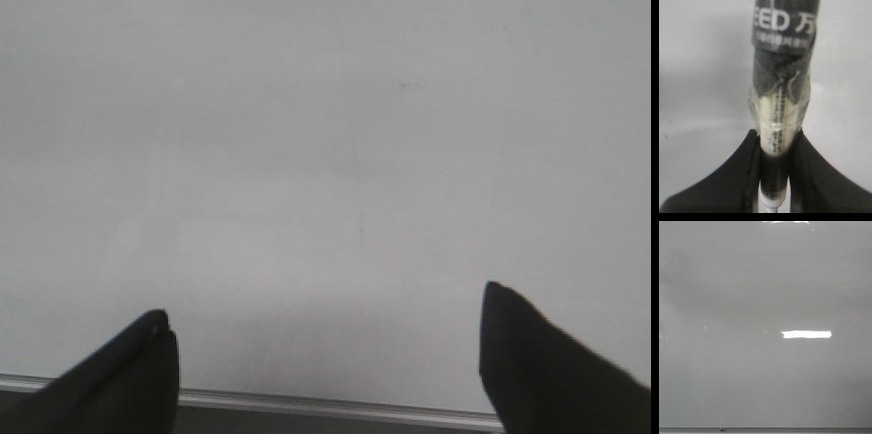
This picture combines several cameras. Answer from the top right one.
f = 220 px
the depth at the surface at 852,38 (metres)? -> About 0.16 metres
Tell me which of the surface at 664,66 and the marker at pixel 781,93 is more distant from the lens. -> The surface at 664,66
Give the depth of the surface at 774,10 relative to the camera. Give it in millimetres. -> About 61 millimetres
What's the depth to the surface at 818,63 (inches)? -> About 6 inches
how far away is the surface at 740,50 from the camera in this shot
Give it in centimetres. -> About 15 centimetres
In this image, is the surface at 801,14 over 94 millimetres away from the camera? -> No
